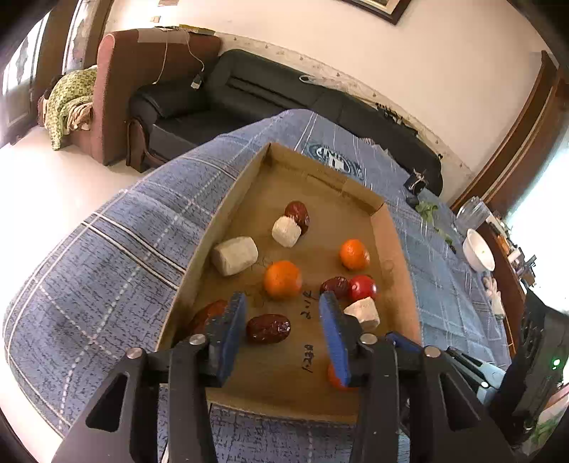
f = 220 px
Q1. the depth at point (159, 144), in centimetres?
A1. around 98.7 cm

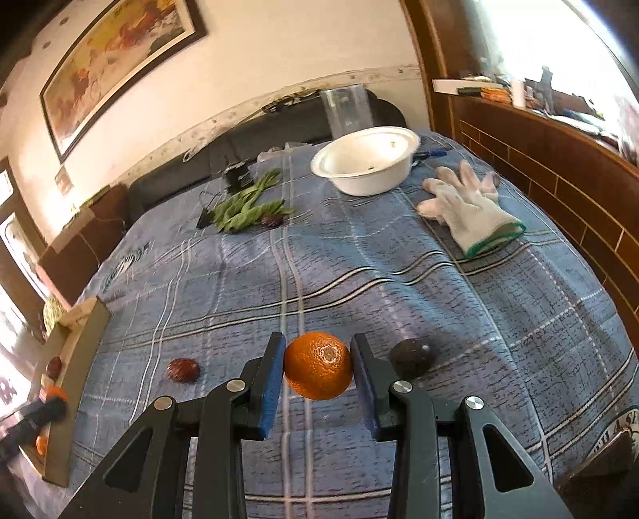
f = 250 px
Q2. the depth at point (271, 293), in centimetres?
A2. around 22.4 cm

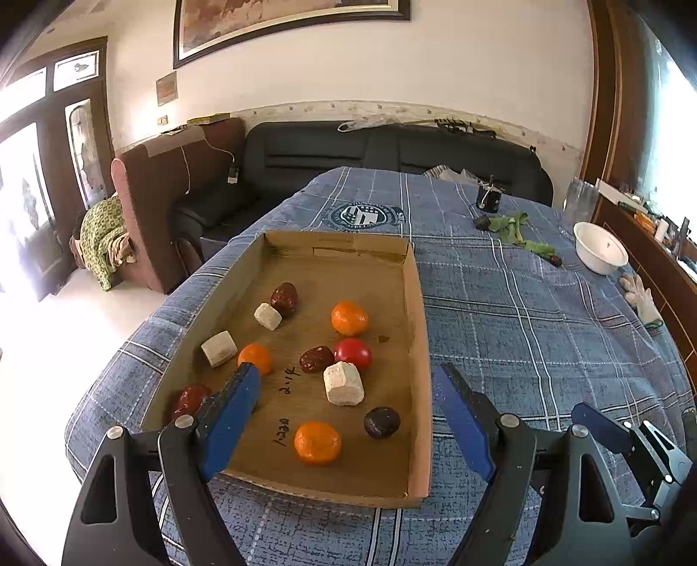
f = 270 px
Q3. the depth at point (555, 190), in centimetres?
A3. around 121.0 cm

